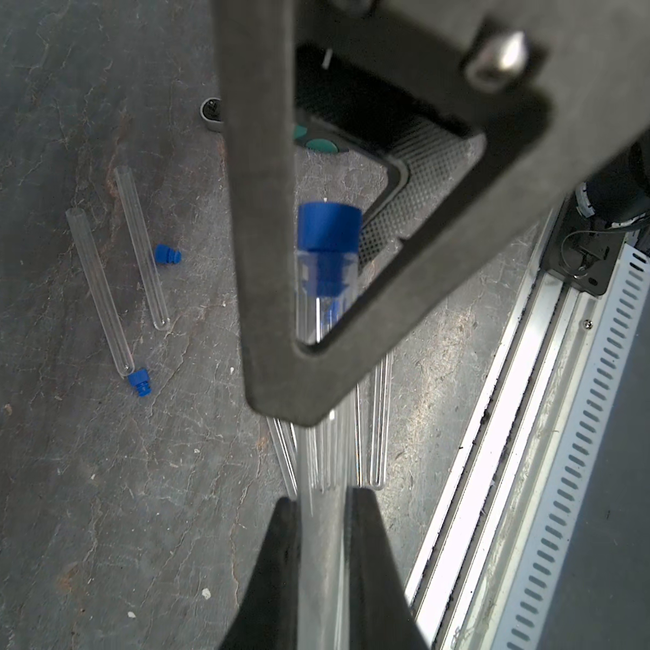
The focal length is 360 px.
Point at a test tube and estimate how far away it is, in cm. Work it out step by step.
Position in the image: (125, 181)
Edges: (121, 165), (164, 330)
Apparent size = √((164 - 121)² + (330 - 165)²) = 171 px
True size ≈ 15.4 cm
Distance from the camera = focal length · true size / apparent size = 360 · 15.4 / 171 = 32.4 cm
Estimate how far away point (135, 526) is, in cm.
30.4
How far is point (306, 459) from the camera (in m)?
0.090
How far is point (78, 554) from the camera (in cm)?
29.7
